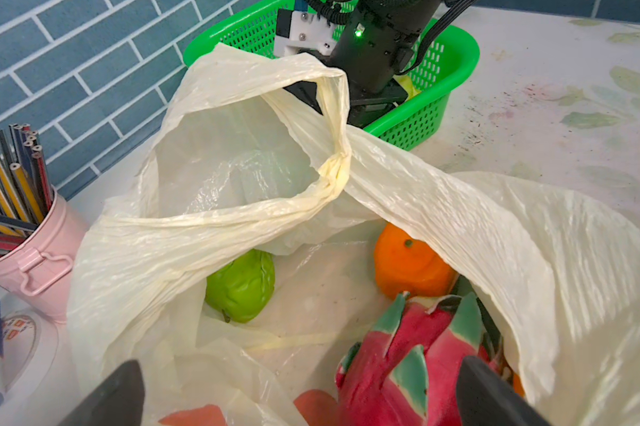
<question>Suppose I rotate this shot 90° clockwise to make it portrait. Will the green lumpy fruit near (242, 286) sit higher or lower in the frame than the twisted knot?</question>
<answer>higher</answer>
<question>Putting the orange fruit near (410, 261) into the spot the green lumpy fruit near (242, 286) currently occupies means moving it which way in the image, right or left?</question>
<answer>left</answer>
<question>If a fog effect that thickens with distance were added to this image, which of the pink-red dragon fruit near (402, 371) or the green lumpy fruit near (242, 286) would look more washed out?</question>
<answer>the green lumpy fruit</answer>
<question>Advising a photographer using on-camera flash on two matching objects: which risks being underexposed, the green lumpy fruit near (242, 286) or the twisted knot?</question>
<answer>the green lumpy fruit</answer>
